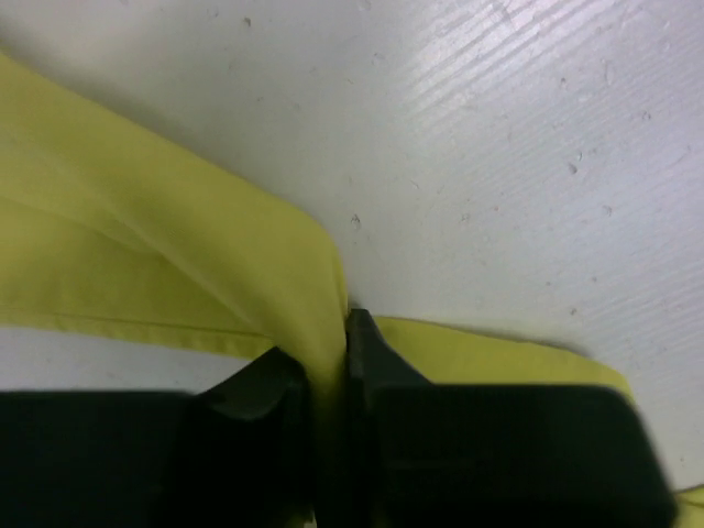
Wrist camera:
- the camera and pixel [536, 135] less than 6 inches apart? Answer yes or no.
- Yes
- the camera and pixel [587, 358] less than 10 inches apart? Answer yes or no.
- Yes
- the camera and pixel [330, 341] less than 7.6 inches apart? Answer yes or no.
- Yes
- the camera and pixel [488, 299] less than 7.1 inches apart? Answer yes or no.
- Yes
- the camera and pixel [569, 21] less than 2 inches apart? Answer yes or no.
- No
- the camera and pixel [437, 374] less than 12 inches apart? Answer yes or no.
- Yes
